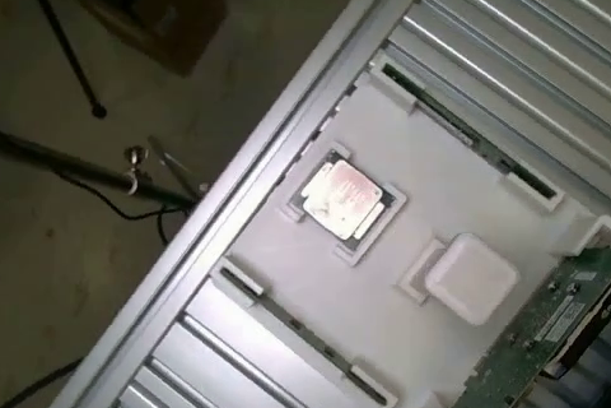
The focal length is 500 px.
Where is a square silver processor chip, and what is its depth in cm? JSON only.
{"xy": [343, 198], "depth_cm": 32.8}
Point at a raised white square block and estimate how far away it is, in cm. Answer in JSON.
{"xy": [466, 276], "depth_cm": 19.3}
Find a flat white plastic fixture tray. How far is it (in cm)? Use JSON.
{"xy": [428, 211], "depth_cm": 33.6}
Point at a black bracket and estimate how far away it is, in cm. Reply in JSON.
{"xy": [606, 306], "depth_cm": 25.6}
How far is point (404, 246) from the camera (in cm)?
33.6
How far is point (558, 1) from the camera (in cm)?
34.4
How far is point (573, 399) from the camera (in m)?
0.334
